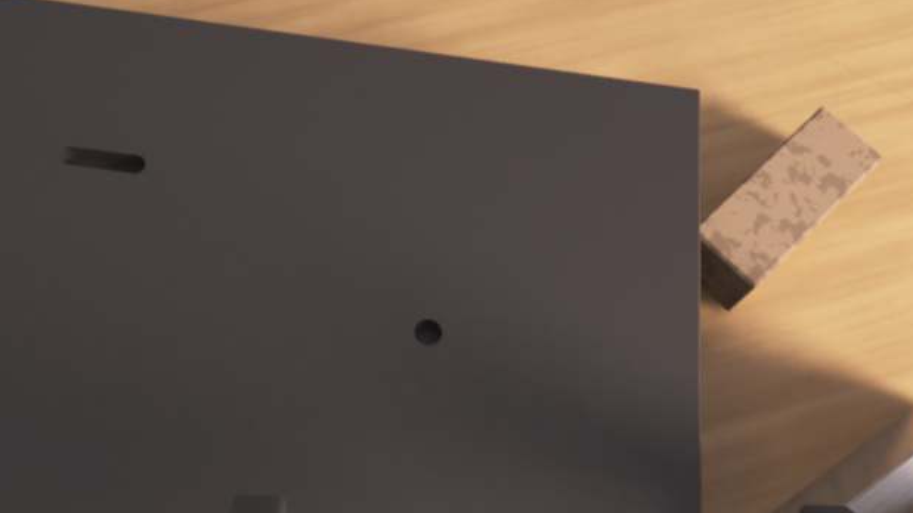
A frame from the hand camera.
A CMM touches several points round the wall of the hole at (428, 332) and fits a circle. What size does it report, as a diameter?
about 0.6 centimetres
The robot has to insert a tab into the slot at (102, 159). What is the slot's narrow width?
about 0.5 centimetres
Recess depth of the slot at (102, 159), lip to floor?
about 0.5 centimetres
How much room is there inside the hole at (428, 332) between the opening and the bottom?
about 0.6 centimetres
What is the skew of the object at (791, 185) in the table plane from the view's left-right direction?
about 45 deg
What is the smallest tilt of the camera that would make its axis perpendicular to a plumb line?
about 66 deg
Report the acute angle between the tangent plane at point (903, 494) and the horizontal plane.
about 0 deg
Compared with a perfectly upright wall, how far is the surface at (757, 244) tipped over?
about 90 deg
